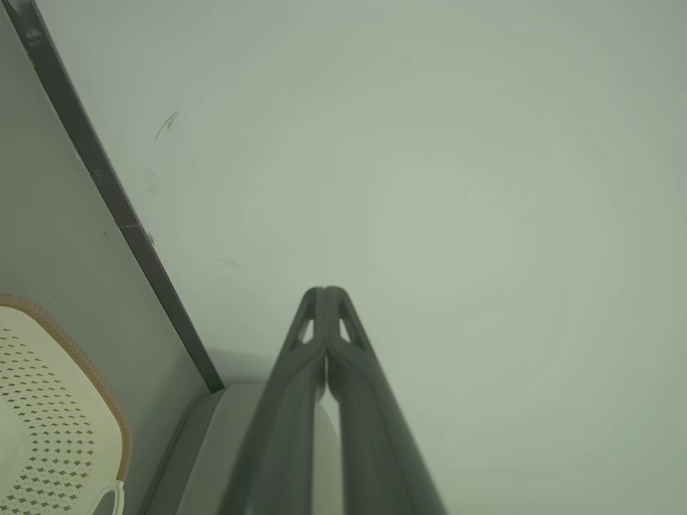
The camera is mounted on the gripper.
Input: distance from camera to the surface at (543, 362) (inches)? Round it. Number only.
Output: 25
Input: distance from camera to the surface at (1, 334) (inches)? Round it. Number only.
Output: 13
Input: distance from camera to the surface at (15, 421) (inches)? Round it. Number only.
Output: 16
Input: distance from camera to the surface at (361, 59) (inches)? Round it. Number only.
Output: 18
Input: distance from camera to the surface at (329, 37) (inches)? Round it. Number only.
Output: 17
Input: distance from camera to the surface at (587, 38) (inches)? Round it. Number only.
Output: 15
